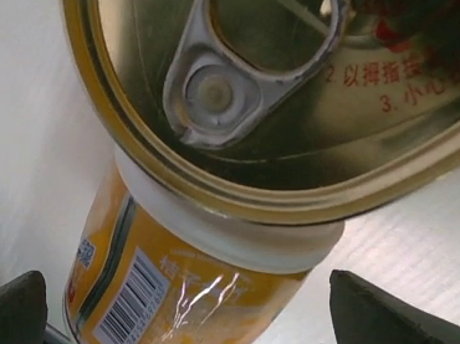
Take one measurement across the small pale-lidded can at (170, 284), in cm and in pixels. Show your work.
Physical size ≈ 6.0 cm
Opposite edges: (78, 254), (273, 318)
Size in pixels = √((273 − 78)² + (318 − 254)²) = 205 px
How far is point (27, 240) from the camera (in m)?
0.223
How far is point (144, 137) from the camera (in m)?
0.081
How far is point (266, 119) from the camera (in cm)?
7.4
